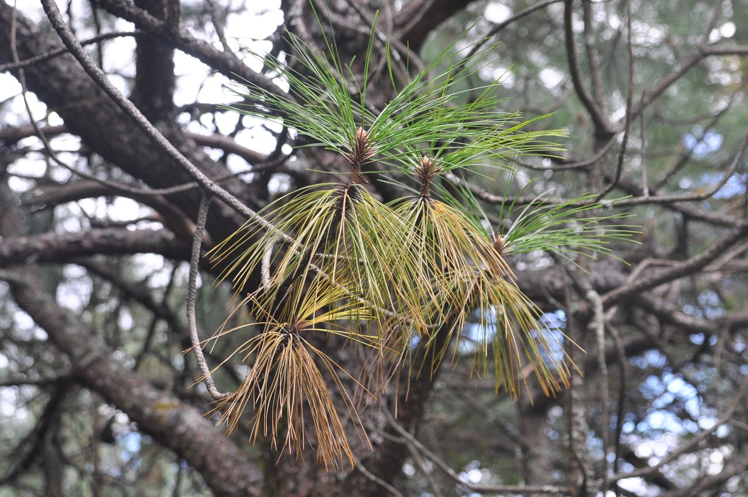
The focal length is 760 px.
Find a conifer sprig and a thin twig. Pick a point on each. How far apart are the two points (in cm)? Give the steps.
Conifer sprig: at (392, 245), depth ~ 75.5 cm
Thin twig: at (193, 299), depth ~ 79.9 cm
Gap in the image plane ~ 21.6 cm
Depth gap = 79.9 - 75.5 = 4.4 cm
Total distance = sqrt(gap in the image plane**2 + depth gap**2) = sqrt(21.6**2 + 4.4**2) = 22.0 cm
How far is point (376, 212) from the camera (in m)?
0.735
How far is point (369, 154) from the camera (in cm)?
76.8
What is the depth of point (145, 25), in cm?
101.8
